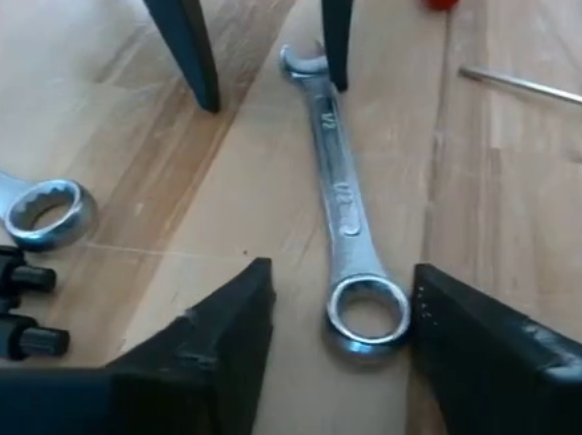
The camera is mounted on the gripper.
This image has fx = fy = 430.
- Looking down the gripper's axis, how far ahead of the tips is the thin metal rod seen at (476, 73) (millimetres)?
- About 72 mm along the axis.
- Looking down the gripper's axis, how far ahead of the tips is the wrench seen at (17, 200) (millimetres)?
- About 9 mm along the axis.
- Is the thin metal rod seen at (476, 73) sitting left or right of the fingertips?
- My answer: right.
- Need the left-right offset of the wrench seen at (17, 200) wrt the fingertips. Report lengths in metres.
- Close to 0.085 m to the left.
